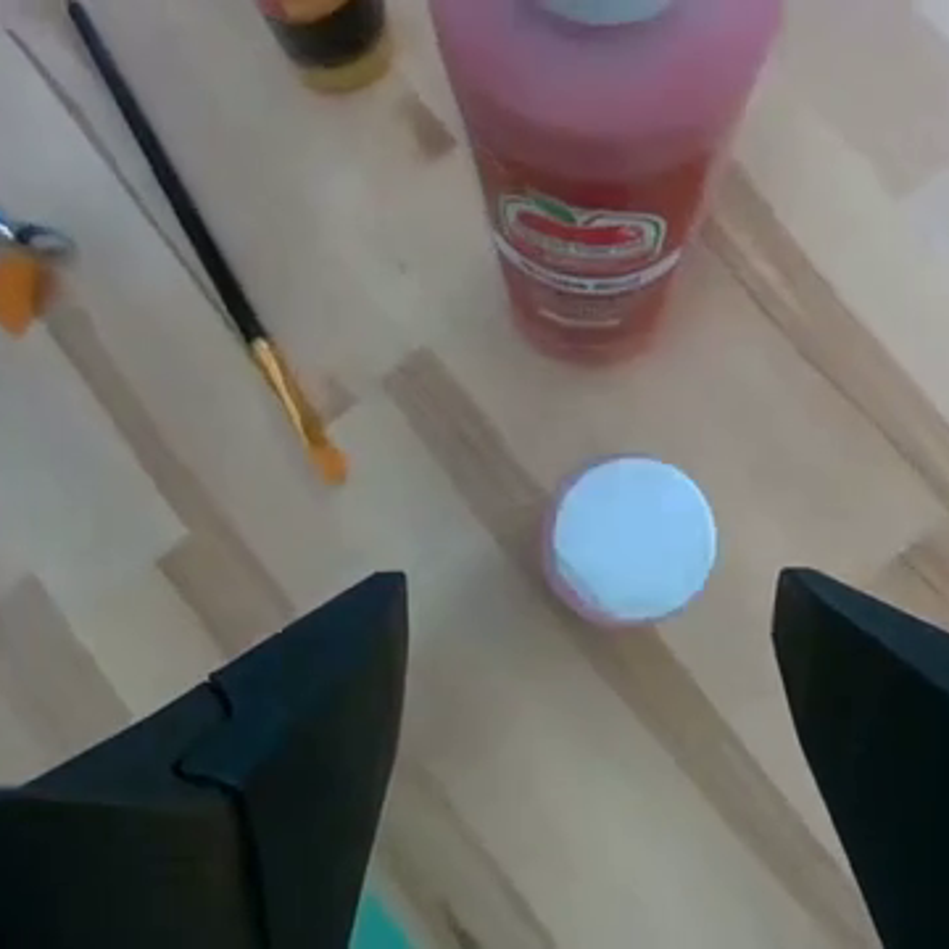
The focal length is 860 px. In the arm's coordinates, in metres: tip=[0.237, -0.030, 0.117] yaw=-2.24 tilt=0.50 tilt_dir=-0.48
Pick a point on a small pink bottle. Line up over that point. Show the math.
Small pink bottle: at (633, 539)
Where the gripper would land: (615, 606)
Offset right in the image ≈ 0.004 m
Offset up in the image ≈ 0.012 m
Image right, in the arm's axes = (cos(yaw), sin(yaw)) = (cos(-2.24), sin(-2.24)) = (-0.620, -0.784)
Image up, in the arm's axes = (-sin(yaw), cos(yaw)) = (0.784, -0.620)
Move = offset right * image right + offset up * image up = 0.004 * (-0.620, -0.784) + 0.012 * (0.784, -0.620) = (0.007, -0.011) m
Goal = tip + move = (0.237, -0.030) + (0.007, -0.011) = (0.244, -0.041) m
Length of the move = sqrt(0.007^2 + (-0.011)^2) = 0.013 m
Lined up before the move (within 0.02 m)? 0.013 < 0.02, so yes
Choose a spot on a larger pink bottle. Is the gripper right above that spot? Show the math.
Larger pink bottle: at (599, 159)
Where the gripper would land: (615, 606)
Offset right in the image ≈ -0.001 m
Offset up in the image ≈ 0.064 m
Image right, in the arm's axes = (cos(yaw), sin(yaw)) = (cos(-2.24), sin(-2.24)) = (-0.620, -0.784)
Image up, in the arm's axes = (-sin(yaw), cos(yaw)) = (0.784, -0.620)
Move = offset right * image right + offset up * image up = -0.001 * (-0.620, -0.784) + 0.064 * (0.784, -0.620) = (0.051, -0.039) m
Goal = tip + move = (0.237, -0.030) + (0.051, -0.039) = (0.288, -0.069) m
Length of the move = sqrt(0.051^2 + (-0.039)^2) = 0.064 m
Lined up (within 0.02 m)? 0.064 >= 0.02, so no
